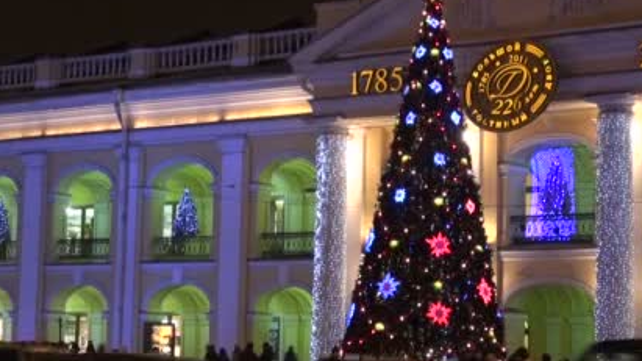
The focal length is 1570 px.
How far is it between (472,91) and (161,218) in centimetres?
1218

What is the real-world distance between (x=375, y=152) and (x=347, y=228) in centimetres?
210

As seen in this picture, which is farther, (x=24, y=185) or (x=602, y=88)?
(x=24, y=185)

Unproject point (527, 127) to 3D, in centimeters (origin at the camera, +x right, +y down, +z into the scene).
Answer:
(494, -127, 3757)

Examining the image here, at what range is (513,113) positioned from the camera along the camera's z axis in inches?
1421

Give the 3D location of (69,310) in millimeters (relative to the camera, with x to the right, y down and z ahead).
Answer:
(-7482, 3858, 47034)

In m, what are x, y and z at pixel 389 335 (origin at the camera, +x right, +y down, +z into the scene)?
(1.40, 3.15, 32.03)

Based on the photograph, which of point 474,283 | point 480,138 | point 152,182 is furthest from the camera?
point 152,182

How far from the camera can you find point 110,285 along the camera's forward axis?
45.2m

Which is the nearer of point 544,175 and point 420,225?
point 420,225

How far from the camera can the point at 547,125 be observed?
37434mm

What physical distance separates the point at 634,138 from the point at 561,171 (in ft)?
10.1

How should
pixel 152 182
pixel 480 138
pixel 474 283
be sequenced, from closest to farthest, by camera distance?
pixel 474 283 < pixel 480 138 < pixel 152 182

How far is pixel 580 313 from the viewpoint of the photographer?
4003cm

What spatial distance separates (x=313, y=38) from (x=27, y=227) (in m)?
11.8

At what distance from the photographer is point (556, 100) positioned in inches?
1412

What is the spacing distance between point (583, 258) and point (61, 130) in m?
17.2

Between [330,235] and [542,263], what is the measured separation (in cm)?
550

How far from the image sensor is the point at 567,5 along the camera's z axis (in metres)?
36.0

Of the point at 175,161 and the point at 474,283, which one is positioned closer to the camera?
the point at 474,283

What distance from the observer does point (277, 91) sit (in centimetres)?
4184

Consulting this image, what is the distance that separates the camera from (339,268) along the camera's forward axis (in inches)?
1546

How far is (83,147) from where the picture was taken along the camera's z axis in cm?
4574
